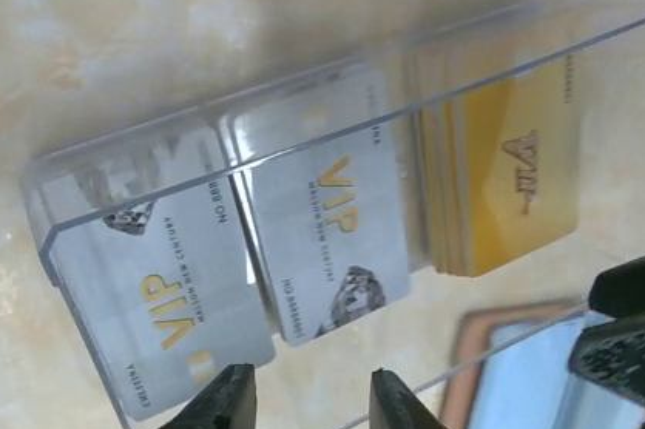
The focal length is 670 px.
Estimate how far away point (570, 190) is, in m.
0.260
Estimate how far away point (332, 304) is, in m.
0.242
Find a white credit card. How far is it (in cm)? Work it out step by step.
Location: (153, 263)
Endpoints: (84, 331), (252, 273)
Size in pixels = √((252 − 84)² + (331 − 273)²) = 178 px
True size ≈ 5.5 cm
Depth = focal length × true size / size in pixels = 670 × 5.5 / 178 = 20.7 cm
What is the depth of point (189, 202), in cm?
19.9
